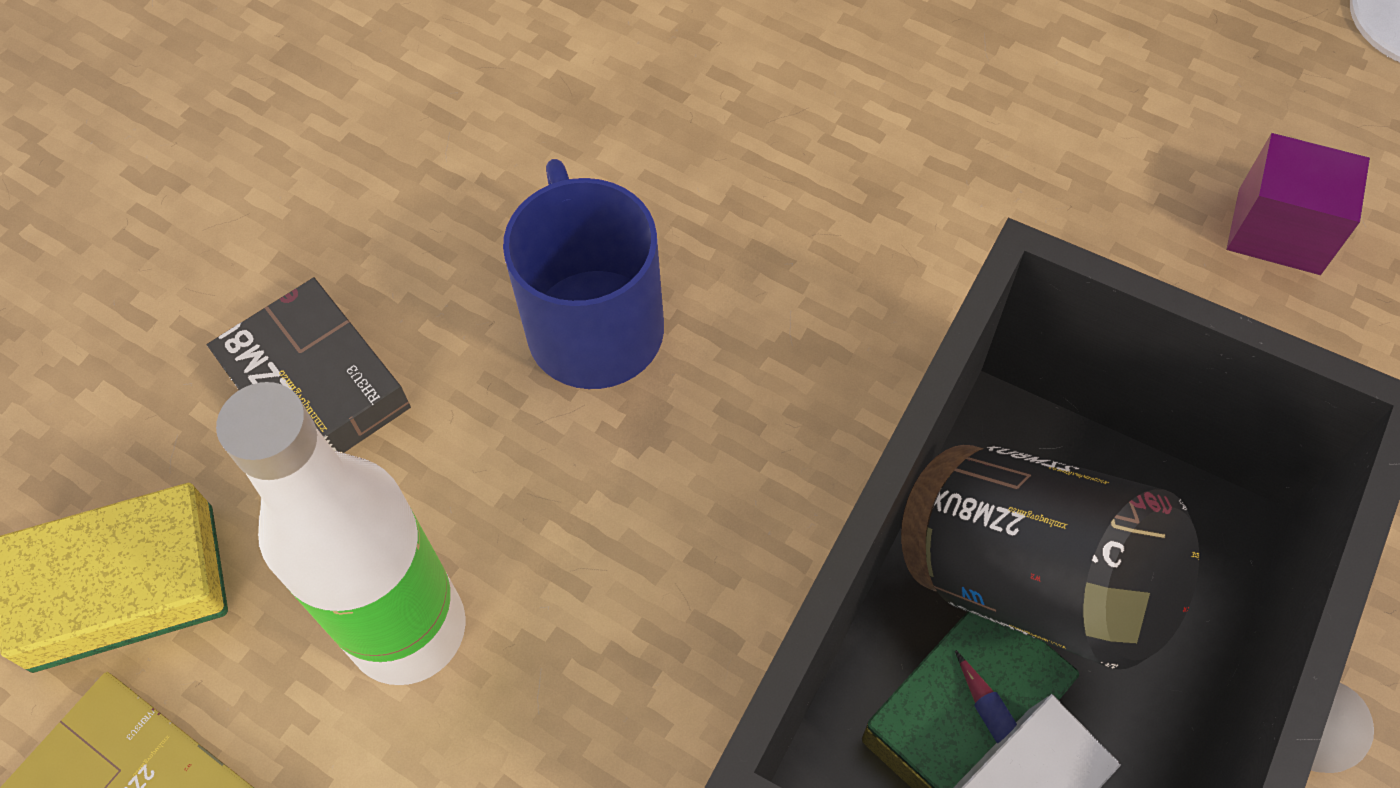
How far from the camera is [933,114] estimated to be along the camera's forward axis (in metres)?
0.80

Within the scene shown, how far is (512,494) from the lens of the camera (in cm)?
68.7

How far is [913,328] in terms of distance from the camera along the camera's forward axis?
2.394 feet

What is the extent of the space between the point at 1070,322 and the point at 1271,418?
10.3 cm

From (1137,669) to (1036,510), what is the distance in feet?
0.48

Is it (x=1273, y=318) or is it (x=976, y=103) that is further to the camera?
(x=976, y=103)

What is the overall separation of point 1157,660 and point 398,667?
1.201 feet

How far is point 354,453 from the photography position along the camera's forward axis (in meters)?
0.70

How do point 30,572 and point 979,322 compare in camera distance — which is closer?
point 979,322

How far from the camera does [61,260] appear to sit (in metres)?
0.76

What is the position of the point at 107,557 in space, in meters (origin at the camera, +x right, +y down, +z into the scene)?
(-0.292, 0.080, 0.642)

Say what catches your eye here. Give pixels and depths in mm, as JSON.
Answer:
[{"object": "mug", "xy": [586, 262], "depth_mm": 738}, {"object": "box", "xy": [314, 364], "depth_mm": 695}]

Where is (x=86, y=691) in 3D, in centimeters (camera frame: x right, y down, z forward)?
(-30.2, 14.6, 64.2)

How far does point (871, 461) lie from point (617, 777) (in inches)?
8.23

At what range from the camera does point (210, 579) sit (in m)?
0.64

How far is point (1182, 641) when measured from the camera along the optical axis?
64.1 centimetres

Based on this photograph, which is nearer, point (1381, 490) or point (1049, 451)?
point (1381, 490)

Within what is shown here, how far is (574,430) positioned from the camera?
2.310 feet
